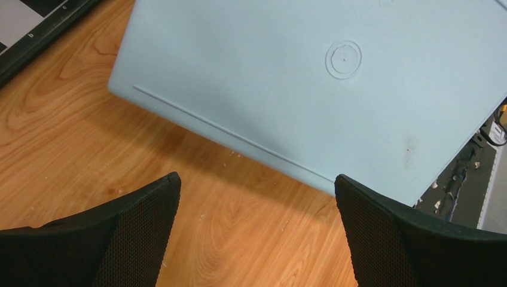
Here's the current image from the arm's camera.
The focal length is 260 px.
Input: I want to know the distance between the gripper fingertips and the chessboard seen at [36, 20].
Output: around 22 centimetres
